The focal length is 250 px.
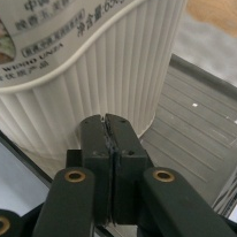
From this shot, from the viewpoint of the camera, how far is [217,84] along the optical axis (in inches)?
8.19

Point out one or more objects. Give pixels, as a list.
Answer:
- cream bottle (68, 52)

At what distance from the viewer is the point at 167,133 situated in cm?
18.7

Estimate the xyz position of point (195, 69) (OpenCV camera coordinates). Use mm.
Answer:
(61, -40, 214)

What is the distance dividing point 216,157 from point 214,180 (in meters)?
0.02

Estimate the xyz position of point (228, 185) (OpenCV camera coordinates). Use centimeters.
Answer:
(6.9, 4.3, 17.1)

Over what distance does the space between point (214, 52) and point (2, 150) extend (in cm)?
17.3

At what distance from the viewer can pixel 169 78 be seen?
21.0 cm

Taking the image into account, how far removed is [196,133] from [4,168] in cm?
14.0

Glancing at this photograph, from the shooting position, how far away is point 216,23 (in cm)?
17.8

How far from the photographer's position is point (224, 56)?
193mm

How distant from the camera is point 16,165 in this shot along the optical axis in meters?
0.17

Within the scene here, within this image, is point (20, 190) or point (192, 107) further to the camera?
point (192, 107)

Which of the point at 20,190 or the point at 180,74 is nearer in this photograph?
the point at 20,190

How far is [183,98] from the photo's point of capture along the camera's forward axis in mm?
202

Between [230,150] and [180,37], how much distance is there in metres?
0.09

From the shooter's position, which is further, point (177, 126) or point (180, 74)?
point (180, 74)

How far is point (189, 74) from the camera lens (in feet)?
0.70
